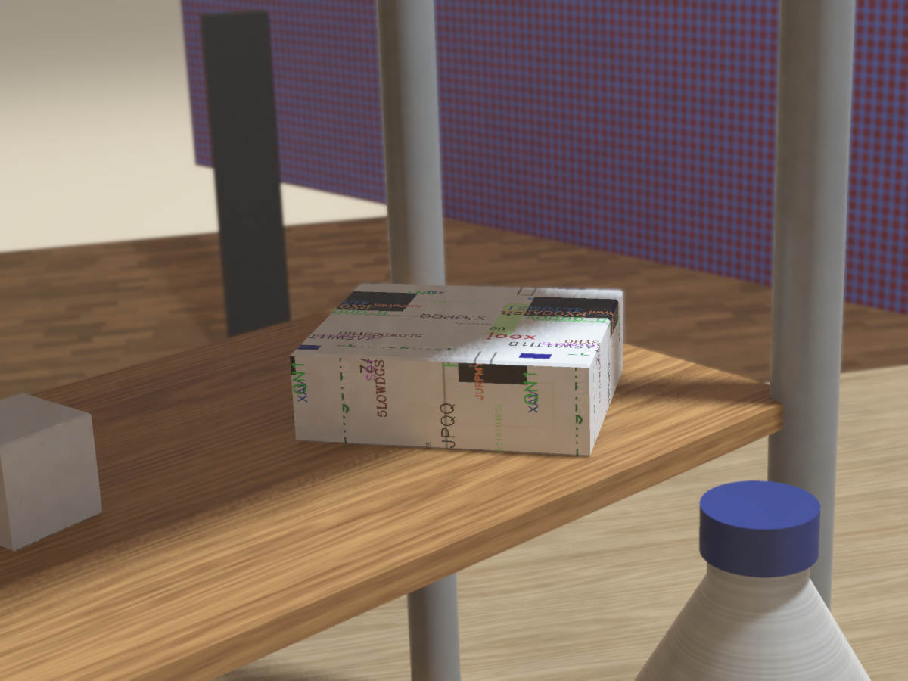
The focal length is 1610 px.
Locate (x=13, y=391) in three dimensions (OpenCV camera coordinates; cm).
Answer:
(-100.2, 11.6, 367.7)

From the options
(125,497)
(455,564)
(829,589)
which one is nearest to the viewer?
(455,564)

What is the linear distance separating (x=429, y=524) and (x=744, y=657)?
0.087 m

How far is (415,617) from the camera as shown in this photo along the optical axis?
2.203 feet

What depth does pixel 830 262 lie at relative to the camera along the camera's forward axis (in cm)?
47.9

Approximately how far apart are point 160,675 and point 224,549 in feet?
0.195

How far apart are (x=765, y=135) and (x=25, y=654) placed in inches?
154.38

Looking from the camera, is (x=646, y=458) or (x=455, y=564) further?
(x=646, y=458)

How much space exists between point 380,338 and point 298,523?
77 millimetres

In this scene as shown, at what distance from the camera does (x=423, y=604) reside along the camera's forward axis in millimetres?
667

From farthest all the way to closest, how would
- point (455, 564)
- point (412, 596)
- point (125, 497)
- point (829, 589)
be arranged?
1. point (412, 596)
2. point (829, 589)
3. point (125, 497)
4. point (455, 564)

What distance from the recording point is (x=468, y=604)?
2.570 ft

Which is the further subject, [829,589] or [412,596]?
[412,596]

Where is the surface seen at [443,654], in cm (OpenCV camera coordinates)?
(-0.4, 13.1, 67.4)

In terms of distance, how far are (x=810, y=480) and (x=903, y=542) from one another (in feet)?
1.173

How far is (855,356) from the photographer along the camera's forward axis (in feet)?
12.104

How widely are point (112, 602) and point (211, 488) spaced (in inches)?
2.70

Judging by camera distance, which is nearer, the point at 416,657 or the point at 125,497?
the point at 125,497

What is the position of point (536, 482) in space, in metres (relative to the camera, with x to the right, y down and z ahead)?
(0.023, 0.039, 0.445)

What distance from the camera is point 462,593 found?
795 mm

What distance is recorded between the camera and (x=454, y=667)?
680 mm

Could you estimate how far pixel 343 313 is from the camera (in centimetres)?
50.7

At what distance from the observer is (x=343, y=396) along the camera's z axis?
47.2cm
